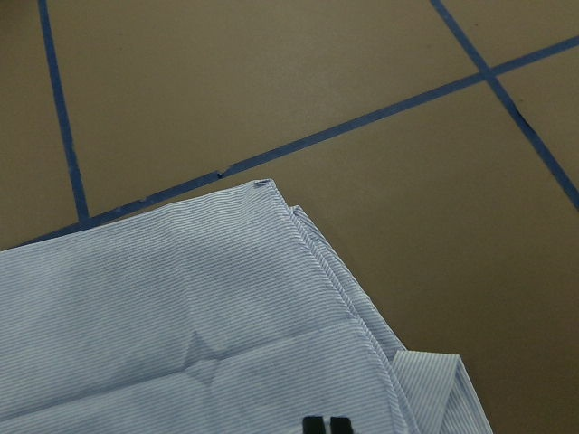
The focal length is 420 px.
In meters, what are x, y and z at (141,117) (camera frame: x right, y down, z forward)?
(-0.144, -0.094, 0.404)

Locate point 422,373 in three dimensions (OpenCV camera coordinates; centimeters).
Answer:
(9.3, 11.2, 29.6)

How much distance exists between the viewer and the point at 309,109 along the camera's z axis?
0.391m

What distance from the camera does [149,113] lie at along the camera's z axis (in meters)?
0.405

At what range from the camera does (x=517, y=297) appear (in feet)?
1.029

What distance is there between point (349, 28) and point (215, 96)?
152mm

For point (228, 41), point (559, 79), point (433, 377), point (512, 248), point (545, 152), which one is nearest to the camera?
point (433, 377)

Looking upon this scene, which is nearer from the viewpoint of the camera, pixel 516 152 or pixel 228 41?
pixel 516 152

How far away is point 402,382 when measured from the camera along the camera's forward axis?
29.5cm

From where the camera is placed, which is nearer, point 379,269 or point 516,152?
point 379,269

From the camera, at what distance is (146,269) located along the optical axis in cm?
33.2

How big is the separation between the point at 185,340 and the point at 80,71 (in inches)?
12.12

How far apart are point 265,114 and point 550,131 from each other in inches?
9.92

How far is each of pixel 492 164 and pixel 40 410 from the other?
401 millimetres

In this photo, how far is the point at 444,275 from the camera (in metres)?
0.325

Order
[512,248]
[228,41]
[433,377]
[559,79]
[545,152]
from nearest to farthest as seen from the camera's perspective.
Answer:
[433,377], [512,248], [545,152], [559,79], [228,41]

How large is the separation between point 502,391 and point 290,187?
0.220m

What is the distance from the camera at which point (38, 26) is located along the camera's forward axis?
46.5 cm

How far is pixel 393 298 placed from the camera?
320mm

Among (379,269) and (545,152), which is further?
(545,152)

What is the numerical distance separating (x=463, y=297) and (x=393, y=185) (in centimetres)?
10.5

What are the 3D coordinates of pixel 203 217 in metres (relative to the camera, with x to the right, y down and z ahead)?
(-0.074, 0.002, 0.352)

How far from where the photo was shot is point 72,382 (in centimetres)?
30.6
